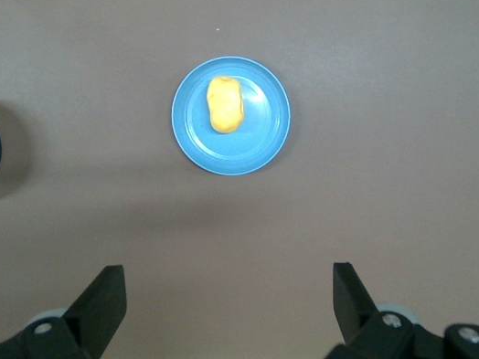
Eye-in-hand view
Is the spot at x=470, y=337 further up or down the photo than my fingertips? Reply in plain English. The spot at x=470, y=337 is further down in the photo.
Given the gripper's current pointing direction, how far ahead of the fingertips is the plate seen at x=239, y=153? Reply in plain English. About 442 mm, forward only.
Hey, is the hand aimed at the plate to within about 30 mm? Yes.
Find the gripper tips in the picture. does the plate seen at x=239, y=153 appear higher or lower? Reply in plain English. The plate seen at x=239, y=153 is higher in the picture.
